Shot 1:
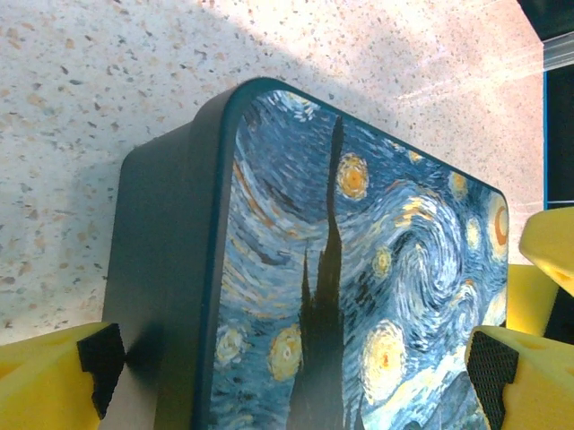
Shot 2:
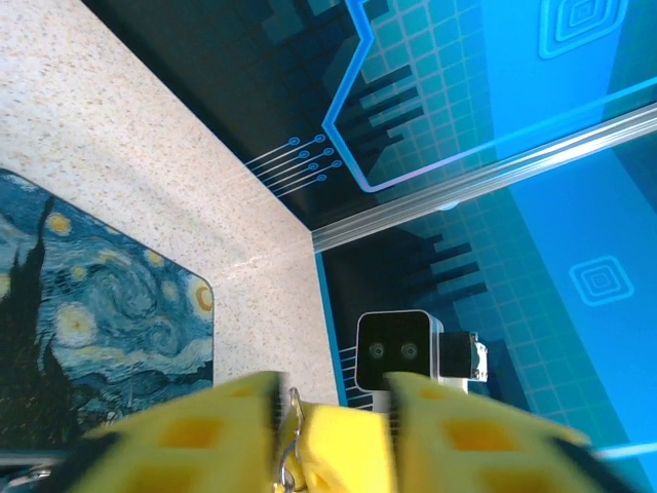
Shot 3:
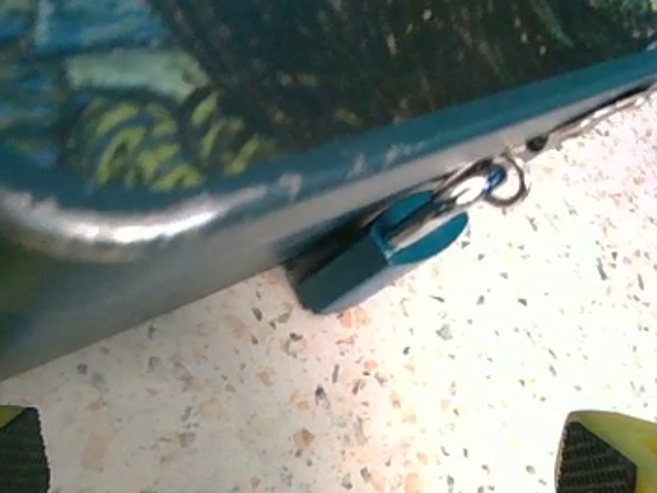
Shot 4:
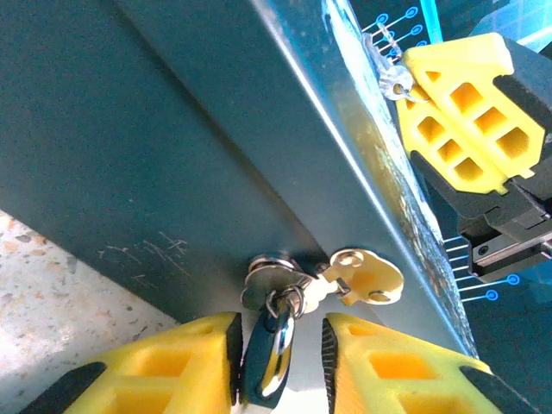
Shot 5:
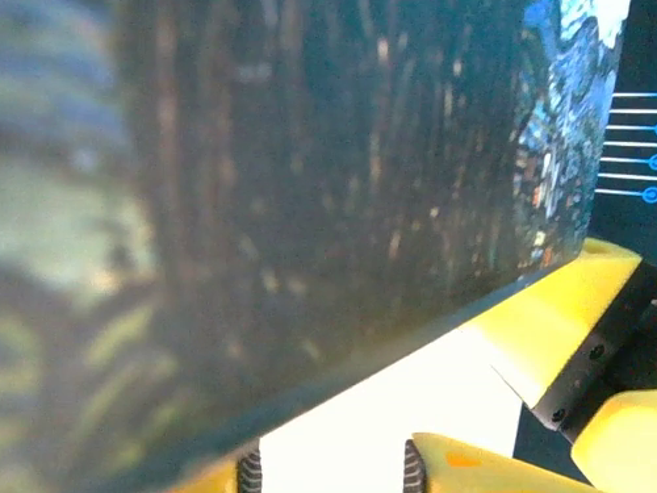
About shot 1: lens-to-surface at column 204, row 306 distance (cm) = 6.6
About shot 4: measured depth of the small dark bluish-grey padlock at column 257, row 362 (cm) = 7.9
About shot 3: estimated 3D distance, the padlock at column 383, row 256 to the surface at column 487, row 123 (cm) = 4.4
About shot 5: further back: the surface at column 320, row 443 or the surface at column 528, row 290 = surface at column 320, row 443
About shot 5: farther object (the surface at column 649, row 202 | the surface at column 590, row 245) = surface at column 649, row 202
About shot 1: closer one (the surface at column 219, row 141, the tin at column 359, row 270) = surface at column 219, row 141
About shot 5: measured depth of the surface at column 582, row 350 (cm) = 15.9
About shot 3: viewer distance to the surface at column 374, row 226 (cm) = 11.4
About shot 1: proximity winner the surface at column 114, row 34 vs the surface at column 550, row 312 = surface at column 114, row 34
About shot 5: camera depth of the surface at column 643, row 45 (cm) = 58.5
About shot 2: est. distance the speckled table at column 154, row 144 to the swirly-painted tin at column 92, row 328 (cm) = 29.2
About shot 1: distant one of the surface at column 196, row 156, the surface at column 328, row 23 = surface at column 328, row 23
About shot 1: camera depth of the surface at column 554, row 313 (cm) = 18.8
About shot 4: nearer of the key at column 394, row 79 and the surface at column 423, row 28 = key at column 394, row 79
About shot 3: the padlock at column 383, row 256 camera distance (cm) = 11.5
